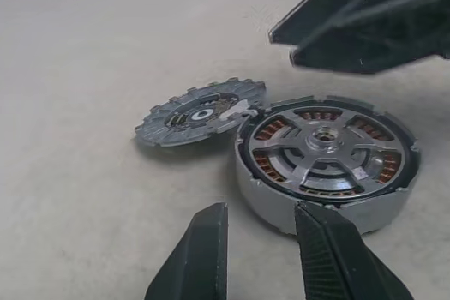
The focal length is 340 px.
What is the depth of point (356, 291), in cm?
6.2
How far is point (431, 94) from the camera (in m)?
0.230
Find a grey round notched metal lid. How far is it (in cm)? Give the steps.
Location: (209, 110)
Edges: (137, 134), (265, 91)
Size in the image = √((265 - 137)² + (134 - 91)²) = 135 px
Physical size ≈ 8.6 cm
Depth = focal length × physical size / size in the image = 340 × 8.6 / 135 = 21.7 cm
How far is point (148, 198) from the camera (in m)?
0.186
